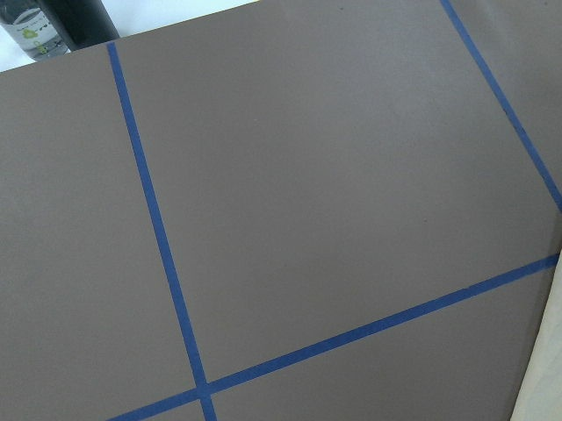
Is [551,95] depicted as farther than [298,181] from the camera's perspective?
Yes

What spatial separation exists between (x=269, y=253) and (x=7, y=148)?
30.6 centimetres

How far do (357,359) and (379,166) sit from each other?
19.7 cm

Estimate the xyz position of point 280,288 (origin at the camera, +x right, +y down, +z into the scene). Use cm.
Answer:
(-0.1, 7.3, 39.7)

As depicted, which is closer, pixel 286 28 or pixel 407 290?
pixel 407 290

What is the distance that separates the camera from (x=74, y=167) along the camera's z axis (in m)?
0.433

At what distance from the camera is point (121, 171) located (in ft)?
1.418

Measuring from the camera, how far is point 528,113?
455 millimetres

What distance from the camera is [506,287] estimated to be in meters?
0.398

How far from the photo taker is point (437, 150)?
1.448ft

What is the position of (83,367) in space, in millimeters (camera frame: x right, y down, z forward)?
(-182, 142, 375)

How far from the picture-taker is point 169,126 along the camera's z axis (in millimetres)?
448

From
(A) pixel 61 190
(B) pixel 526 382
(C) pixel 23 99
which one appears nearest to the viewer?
(B) pixel 526 382

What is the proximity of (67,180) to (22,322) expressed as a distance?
5.77 inches

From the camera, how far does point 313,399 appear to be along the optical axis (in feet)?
1.208

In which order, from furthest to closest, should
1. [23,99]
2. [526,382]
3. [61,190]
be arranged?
[23,99] → [61,190] → [526,382]

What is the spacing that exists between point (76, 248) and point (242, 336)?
7.39 inches

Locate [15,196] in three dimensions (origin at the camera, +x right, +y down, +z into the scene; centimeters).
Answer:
(-27.7, -1.8, 42.3)

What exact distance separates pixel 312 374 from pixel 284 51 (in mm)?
353

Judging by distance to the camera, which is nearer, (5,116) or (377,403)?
(377,403)

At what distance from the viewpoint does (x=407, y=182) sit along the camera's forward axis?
1.411ft

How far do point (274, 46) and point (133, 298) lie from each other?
0.320 meters

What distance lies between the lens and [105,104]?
0.455m
